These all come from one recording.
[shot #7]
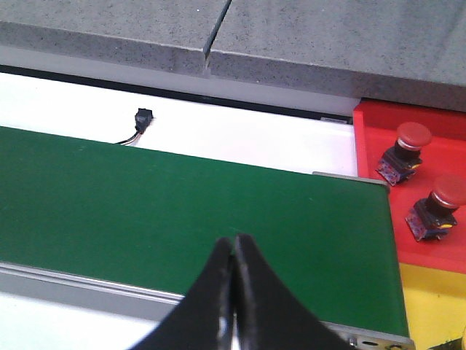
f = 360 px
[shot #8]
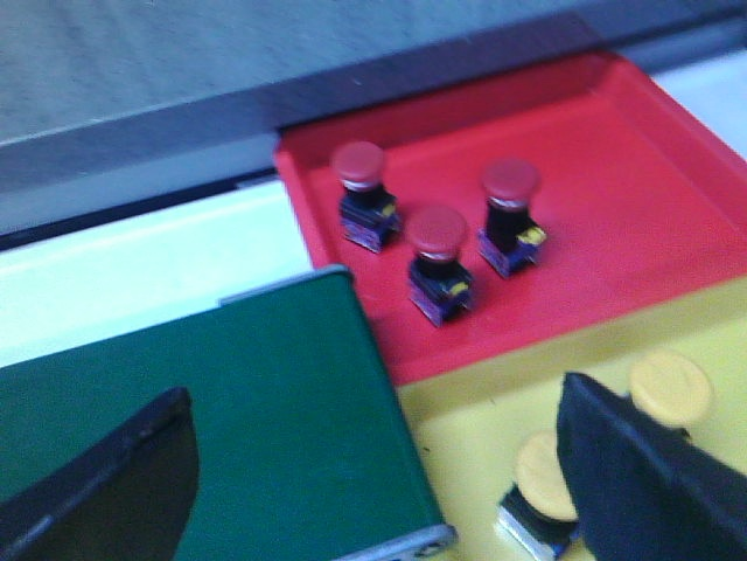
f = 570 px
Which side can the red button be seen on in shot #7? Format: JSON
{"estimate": "right"}
